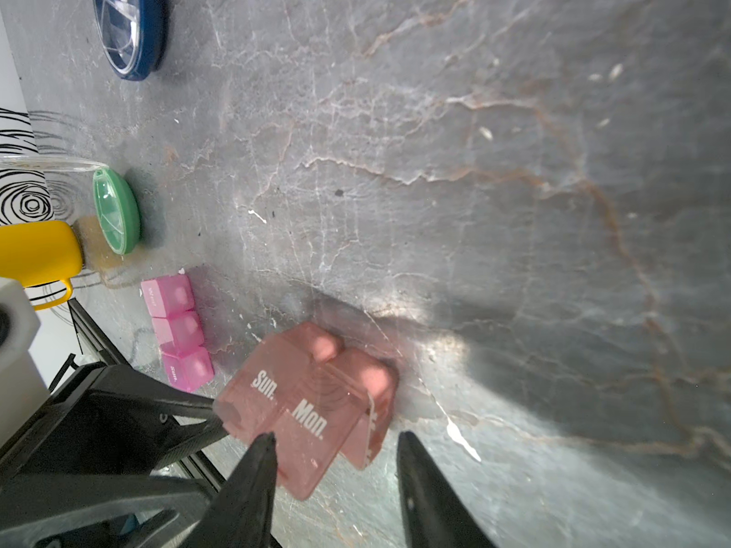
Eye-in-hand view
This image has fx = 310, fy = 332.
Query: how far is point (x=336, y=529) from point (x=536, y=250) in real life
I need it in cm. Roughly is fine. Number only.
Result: 19
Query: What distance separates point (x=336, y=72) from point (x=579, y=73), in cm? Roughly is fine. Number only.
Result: 8
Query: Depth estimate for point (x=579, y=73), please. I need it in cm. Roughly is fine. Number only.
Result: 8
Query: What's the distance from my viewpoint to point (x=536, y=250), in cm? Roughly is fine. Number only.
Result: 9
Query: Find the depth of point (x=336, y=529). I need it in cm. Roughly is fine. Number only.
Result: 19
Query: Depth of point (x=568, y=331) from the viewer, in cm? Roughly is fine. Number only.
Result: 9
